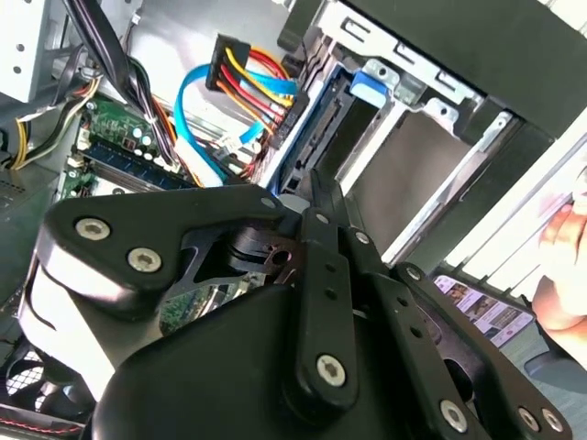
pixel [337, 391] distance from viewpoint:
6.1cm.
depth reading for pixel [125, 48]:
29.2cm.
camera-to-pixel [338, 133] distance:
18.3cm.
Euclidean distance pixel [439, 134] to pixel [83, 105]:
28.6cm.
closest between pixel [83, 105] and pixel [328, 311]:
Pixel [328, 311].
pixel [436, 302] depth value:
10.9cm.
